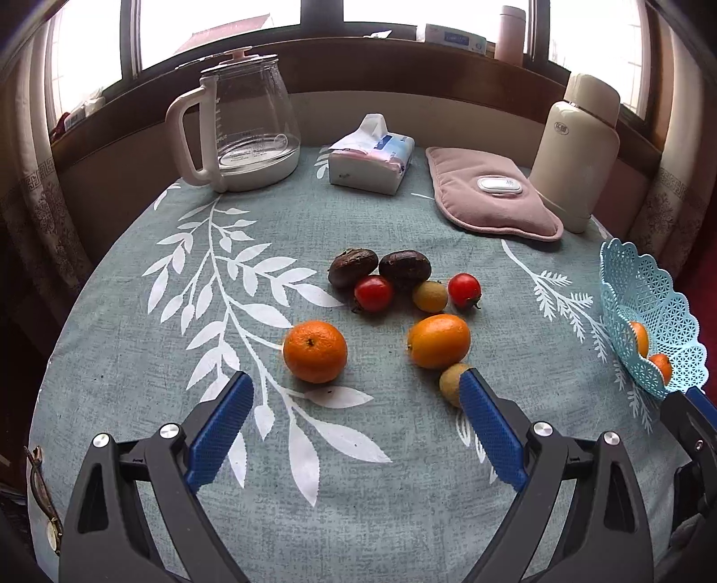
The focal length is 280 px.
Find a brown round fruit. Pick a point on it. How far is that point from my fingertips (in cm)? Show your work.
Where the fingertips would meet: at (355, 368), depth ≈ 13.1 cm
Brown round fruit: at (354, 264), depth ≈ 20.2 cm
Ahead = object depth − fingertip depth = 20.2 − 13.1 = 7.1 cm
Right of the fingertips ≈ -0.1 cm
Down from the fingertips ≈ -5.8 cm
Distance = √(ahead² + right² + down²) = √(7.1² + (-0.1)² + (-5.8)²) = 9.2 cm
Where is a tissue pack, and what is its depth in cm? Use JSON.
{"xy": [372, 158], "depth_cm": 30.4}
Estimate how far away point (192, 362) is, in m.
0.17
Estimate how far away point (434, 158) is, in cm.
38.4
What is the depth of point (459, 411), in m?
0.16
